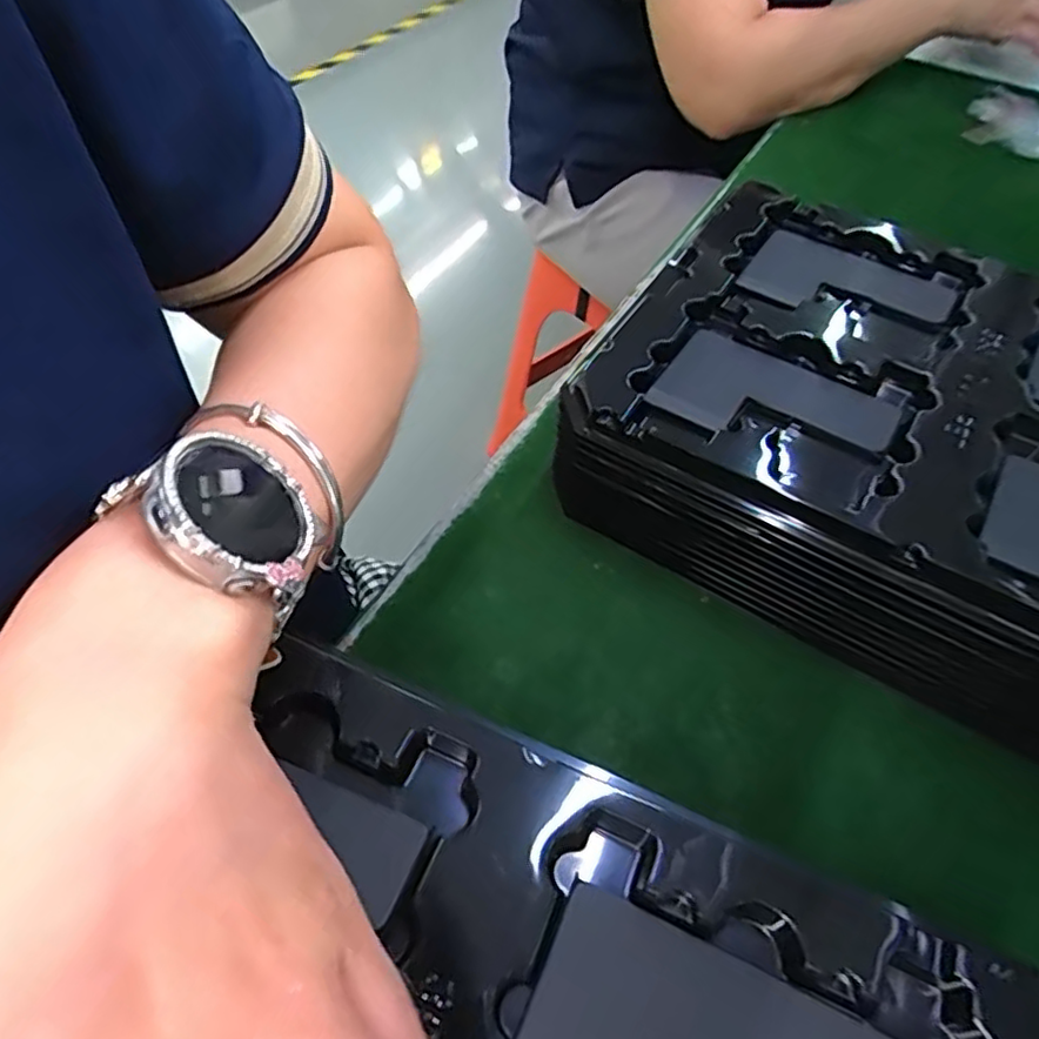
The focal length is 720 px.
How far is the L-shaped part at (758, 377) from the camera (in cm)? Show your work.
Endpoints: (670, 364), (885, 450)
Physical span ≈ 9.9 cm
Apparent span = √((885 - 670)² + (450 - 364)²) = 232 px
Distance from the camera = focal length × physical span / apparent span = 720 × 9.9 / 232 = 30.7 cm
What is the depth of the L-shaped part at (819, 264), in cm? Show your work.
Endpoints: (755, 256), (945, 321)
Physical span ≈ 10.1 cm
Apparent span = √((945 - 755)² + (321 - 256)²) = 201 px
Distance from the camera = focal length × physical span / apparent span = 720 × 10.1 / 201 = 36.2 cm
